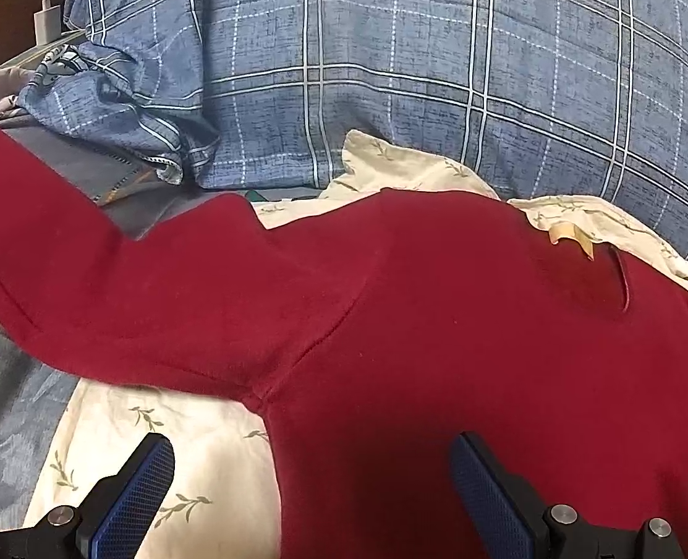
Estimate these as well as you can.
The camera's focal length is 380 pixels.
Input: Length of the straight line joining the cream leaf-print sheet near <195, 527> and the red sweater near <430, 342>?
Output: 13.8 cm
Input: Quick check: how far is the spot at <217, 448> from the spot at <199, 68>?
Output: 33.1 cm
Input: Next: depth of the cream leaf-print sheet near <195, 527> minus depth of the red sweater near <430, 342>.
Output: -6.2 cm
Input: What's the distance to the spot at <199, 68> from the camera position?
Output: 30.7 cm
